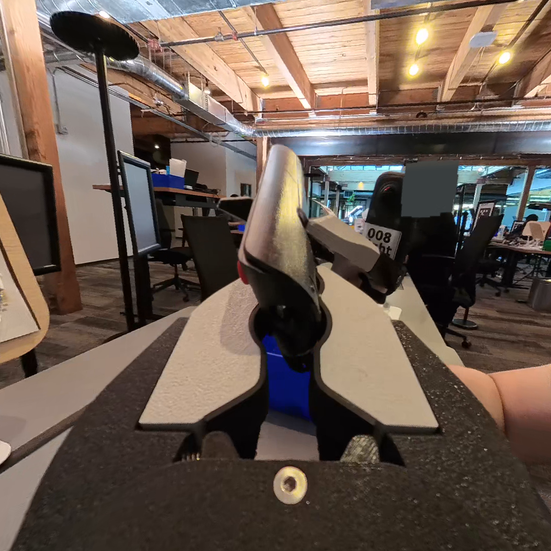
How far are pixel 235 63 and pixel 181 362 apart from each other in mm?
6077

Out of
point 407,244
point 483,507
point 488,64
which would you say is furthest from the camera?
point 488,64

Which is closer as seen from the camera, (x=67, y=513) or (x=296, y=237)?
(x=67, y=513)

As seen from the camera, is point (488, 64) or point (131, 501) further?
point (488, 64)

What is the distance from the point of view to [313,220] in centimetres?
12.8

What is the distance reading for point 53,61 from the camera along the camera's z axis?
3.242 meters

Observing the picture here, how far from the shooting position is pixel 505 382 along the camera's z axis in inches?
12.49

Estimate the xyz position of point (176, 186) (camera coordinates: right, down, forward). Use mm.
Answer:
(-795, -717, 2422)

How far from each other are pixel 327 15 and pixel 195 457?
4.884 meters

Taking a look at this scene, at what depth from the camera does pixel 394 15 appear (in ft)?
8.678

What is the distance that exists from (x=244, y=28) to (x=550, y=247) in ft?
16.335

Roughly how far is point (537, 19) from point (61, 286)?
237.13 inches

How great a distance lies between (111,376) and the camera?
51.3 centimetres

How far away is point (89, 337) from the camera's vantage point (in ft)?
7.487

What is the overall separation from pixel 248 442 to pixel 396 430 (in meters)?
0.350

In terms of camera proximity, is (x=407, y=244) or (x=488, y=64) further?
(x=488, y=64)

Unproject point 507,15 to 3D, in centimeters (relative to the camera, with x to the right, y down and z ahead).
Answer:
(274.7, -303.7, 327.2)

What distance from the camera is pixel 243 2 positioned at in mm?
2335

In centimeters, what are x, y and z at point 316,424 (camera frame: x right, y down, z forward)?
(1.2, 4.2, 7.5)

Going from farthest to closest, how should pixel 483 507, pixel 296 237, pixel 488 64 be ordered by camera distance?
1. pixel 488 64
2. pixel 296 237
3. pixel 483 507

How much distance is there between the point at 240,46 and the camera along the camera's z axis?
4.459 meters

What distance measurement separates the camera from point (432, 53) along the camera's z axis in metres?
4.192

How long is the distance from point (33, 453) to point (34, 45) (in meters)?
3.232
